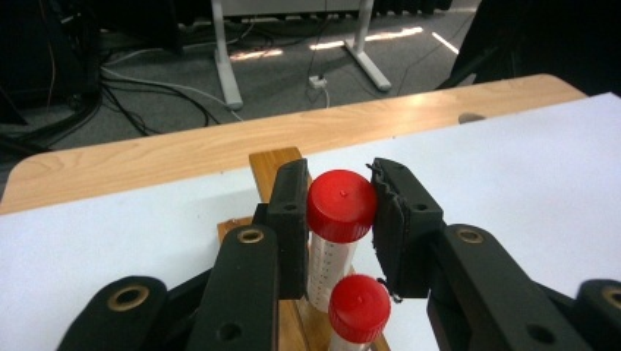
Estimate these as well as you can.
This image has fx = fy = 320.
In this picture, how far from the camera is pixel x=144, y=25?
1427 mm
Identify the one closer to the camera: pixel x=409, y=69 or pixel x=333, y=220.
pixel x=333, y=220
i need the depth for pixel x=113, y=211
275 mm
